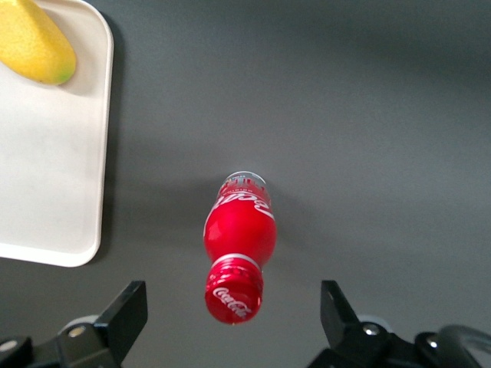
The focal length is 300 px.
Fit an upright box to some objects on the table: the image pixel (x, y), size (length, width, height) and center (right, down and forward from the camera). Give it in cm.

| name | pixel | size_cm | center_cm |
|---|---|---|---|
| red coca-cola bottle | [239, 235] | [4.3, 4.0, 18.4] | [-0.2, 2.2, 22.3] |

